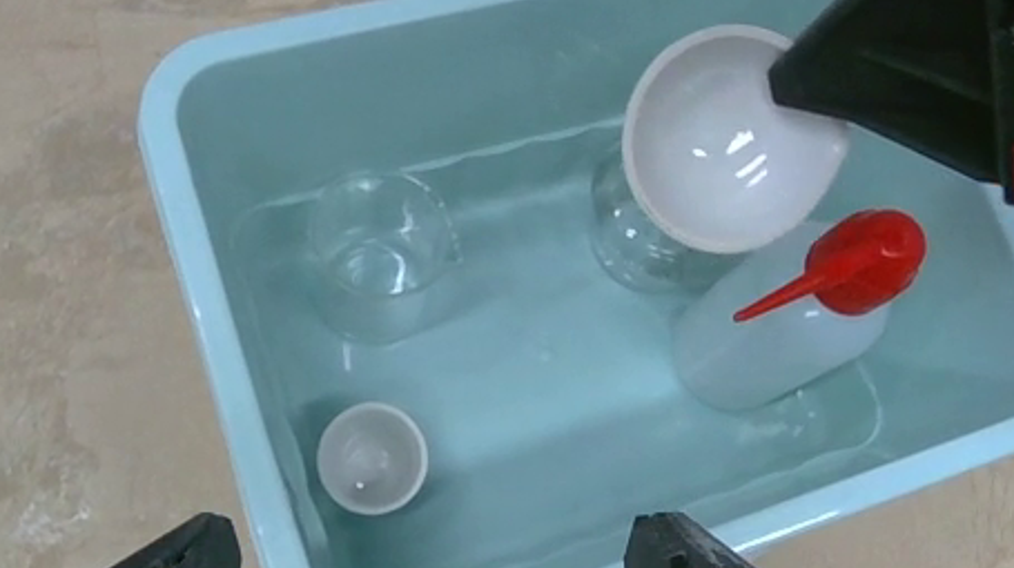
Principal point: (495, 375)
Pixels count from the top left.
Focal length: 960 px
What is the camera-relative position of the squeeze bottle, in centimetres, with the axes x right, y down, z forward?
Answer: (12.5, -2.0, 36.4)
